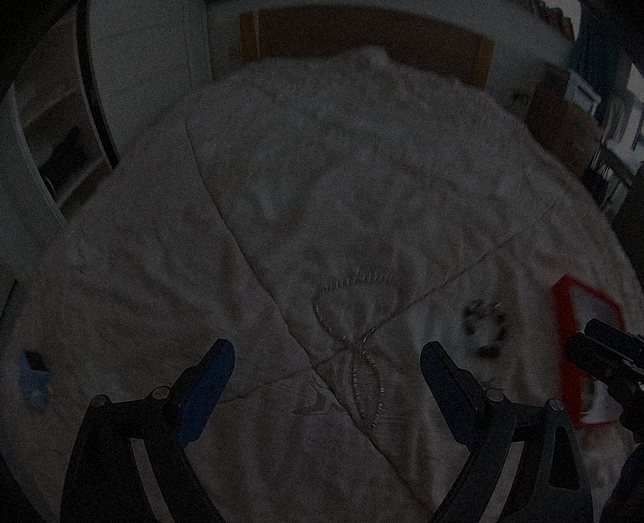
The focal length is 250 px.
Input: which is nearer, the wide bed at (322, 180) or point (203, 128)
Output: The wide bed at (322, 180).
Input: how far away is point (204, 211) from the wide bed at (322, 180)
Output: 17.2 centimeters.
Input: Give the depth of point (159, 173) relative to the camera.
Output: 39.7 centimeters.
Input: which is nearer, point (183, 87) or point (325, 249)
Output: Point (325, 249).
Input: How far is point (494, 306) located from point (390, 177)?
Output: 23.8 centimeters.
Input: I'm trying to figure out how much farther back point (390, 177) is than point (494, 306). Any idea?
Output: 12.5 centimeters.
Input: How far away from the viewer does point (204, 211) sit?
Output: 30.7 centimeters.
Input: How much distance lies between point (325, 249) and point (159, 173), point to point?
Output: 41.2 centimeters.
